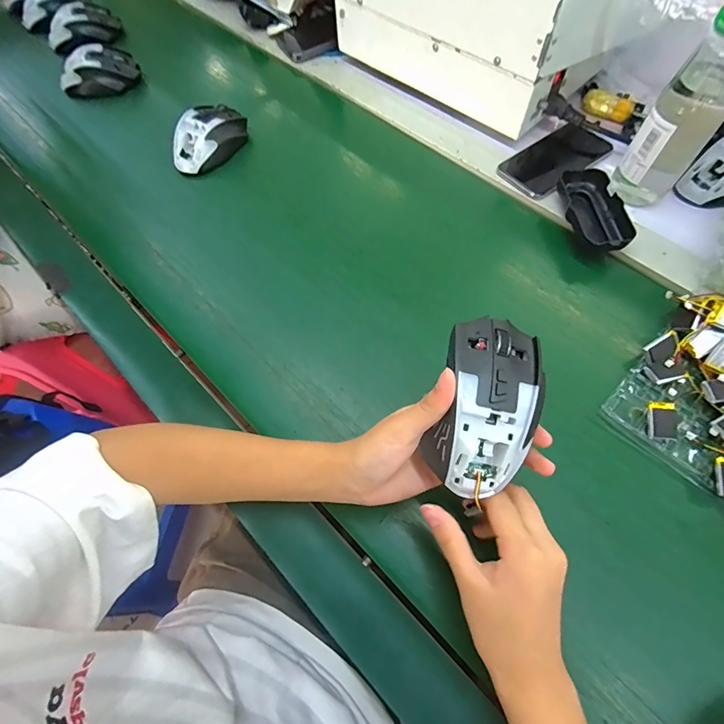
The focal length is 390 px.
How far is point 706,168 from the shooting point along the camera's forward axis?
17.98 inches

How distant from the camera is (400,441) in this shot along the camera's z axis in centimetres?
24.4

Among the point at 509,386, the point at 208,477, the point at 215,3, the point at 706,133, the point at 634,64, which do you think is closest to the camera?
the point at 509,386

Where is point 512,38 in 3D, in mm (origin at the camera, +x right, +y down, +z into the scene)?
(162, -345, 438)

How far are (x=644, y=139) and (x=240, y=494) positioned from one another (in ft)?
1.710

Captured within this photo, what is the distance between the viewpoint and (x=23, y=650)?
0.663 feet

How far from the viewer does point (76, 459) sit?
27.8 cm

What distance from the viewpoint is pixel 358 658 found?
0.931ft

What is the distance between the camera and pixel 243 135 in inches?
21.62

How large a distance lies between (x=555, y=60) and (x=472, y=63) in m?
0.098

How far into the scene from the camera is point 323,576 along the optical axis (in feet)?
0.937

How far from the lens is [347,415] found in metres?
0.362

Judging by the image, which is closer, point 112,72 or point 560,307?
point 560,307

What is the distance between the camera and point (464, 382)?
23.4 cm

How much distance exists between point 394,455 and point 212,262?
888 millimetres

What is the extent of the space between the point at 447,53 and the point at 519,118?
121 millimetres

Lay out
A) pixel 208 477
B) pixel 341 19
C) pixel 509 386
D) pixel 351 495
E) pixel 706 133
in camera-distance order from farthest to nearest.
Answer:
pixel 341 19 > pixel 706 133 > pixel 208 477 > pixel 351 495 > pixel 509 386

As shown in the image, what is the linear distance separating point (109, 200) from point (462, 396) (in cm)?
87.6

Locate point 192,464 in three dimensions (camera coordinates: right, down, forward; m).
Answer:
(-0.131, 0.081, 0.298)

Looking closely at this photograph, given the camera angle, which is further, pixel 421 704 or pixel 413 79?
pixel 413 79

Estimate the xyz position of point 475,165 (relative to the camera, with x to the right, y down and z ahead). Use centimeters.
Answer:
(14.3, -24.4, 50.4)

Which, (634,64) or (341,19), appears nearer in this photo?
(634,64)

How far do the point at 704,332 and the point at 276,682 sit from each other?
519 mm
